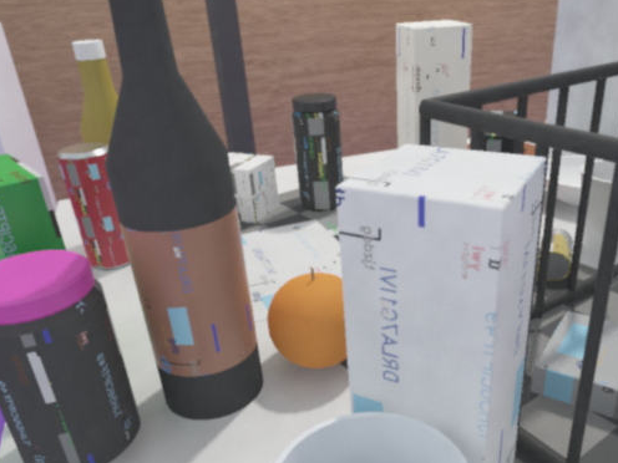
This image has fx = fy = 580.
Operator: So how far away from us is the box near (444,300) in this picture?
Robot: 24.3 centimeters
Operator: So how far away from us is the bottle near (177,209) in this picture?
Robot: 35.9 centimeters
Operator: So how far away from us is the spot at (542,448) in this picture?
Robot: 34.4 centimeters
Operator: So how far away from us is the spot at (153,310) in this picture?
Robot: 39.3 centimeters
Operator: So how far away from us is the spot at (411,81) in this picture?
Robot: 67.3 centimeters
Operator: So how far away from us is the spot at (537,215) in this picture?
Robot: 27.3 centimeters
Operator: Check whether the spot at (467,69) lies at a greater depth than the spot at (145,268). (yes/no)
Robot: Yes
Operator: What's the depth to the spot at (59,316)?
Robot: 34.5 centimeters
